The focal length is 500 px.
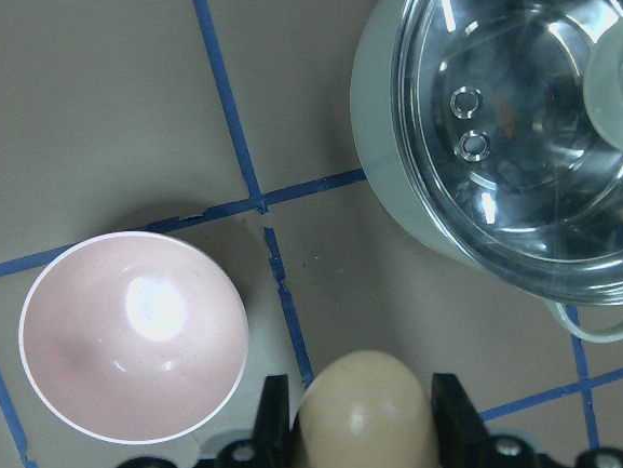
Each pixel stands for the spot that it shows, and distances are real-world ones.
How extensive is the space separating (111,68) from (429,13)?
23.7 centimetres

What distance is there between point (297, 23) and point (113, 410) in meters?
0.315

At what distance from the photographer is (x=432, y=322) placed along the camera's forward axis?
0.426 m

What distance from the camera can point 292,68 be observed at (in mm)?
381

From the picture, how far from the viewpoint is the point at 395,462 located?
0.445 feet

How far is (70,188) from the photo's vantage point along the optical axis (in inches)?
15.06

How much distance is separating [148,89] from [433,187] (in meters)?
0.229

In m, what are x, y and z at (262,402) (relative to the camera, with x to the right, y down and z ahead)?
(-0.013, 0.047, 0.140)

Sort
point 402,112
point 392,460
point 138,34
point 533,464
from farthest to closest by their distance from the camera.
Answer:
point 138,34 → point 402,112 → point 392,460 → point 533,464

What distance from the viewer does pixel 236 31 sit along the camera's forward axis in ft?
1.223

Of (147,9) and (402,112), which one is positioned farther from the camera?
(147,9)

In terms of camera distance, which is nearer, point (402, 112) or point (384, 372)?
point (384, 372)

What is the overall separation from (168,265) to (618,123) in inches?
12.01

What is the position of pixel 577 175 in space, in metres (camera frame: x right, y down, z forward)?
(0.195, -0.043, 0.362)

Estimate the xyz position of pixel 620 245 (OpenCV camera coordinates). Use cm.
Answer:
(19.4, 0.7, 30.9)

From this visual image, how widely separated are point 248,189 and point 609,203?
26.3cm

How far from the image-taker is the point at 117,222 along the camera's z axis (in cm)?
39.0

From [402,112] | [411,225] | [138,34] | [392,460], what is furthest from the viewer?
[138,34]

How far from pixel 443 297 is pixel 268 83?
22.7 cm

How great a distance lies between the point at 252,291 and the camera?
0.408m

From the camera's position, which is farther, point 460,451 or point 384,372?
point 384,372

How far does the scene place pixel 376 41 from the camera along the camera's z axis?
0.296 metres

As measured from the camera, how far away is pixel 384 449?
0.136 m
